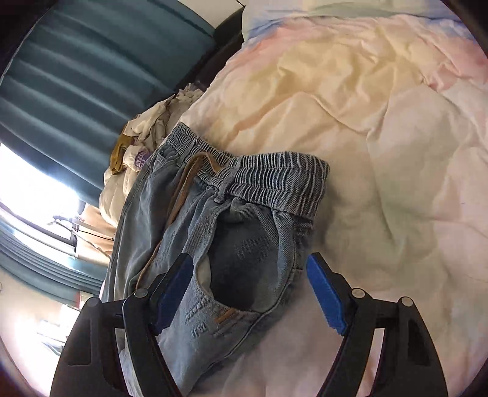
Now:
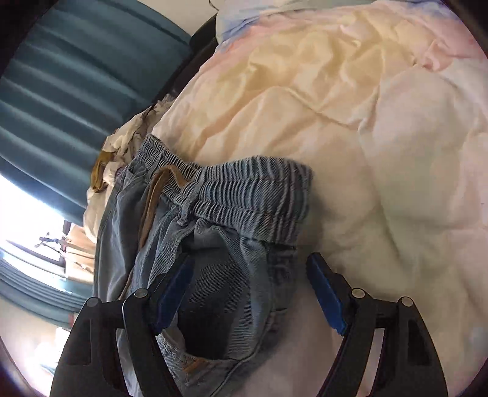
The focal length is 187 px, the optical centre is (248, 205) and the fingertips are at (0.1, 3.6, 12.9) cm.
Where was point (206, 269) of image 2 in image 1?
[238, 237]
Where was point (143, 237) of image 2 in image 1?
[174, 214]
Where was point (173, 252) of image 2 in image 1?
[211, 223]
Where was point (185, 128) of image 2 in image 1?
[216, 120]
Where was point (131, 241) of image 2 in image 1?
[160, 218]
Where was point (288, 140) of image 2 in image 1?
[311, 140]
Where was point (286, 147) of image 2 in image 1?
[309, 146]
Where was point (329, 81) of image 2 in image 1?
[347, 94]
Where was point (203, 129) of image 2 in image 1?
[235, 123]
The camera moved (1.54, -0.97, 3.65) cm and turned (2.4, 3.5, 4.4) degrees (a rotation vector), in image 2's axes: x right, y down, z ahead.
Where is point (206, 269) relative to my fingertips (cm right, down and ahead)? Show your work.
Match in image 1: (238, 237)
Lens distortion: too large to triangulate
Depth by eye ≈ 12.9 cm
Right of the camera ≈ -3.1 cm
Down from the camera ≈ 4.7 cm
From the fingertips = (right, down, depth) - fingertips = (-3.1, 4.7, 12.9) - (0.1, 3.6, 12.9) = (-3.2, 1.1, 0.0) cm
Between the fingers? maybe
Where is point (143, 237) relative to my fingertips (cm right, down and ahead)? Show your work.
Match in image 1: (174, 214)
Lens distortion: too large to triangulate
Depth by eye ≈ 22.5 cm
Right of the camera ≈ -14.3 cm
Down from the camera ≈ 4.4 cm
From the fingertips = (right, down, depth) - fingertips = (-14.3, 4.4, 22.5) - (0.1, 3.6, 12.9) = (-14.4, 0.8, 9.6) cm
Between the fingers? no
